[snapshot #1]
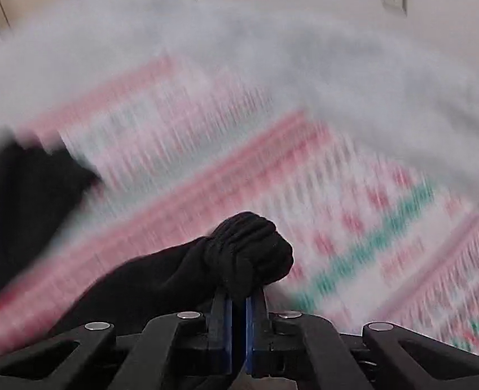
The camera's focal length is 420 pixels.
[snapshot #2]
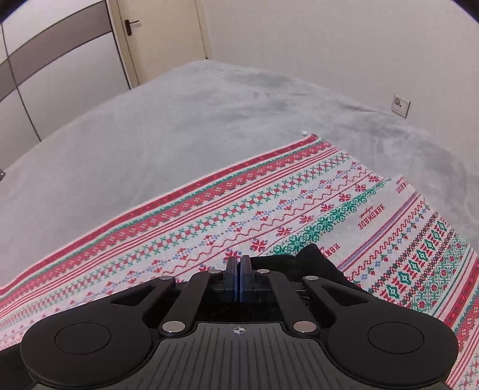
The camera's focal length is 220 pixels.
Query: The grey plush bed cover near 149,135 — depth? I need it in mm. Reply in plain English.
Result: Somewhere near 413 mm.
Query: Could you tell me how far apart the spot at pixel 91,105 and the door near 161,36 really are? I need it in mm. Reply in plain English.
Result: About 891 mm apart.
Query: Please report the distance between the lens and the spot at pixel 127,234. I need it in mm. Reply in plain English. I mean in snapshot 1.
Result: About 319 mm.
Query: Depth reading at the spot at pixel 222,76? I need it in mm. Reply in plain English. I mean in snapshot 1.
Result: Depth: 482 mm.
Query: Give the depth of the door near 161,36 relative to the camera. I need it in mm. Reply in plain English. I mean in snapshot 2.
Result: It's 1477 mm away.
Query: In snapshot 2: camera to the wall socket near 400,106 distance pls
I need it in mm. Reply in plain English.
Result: 749 mm from the camera.
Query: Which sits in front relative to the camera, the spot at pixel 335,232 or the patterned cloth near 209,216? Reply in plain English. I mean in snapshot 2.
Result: The spot at pixel 335,232, I think.
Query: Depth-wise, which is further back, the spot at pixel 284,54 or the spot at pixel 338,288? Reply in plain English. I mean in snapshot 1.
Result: The farther one is the spot at pixel 284,54.
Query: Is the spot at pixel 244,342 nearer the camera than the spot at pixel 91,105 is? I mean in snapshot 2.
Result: Yes.
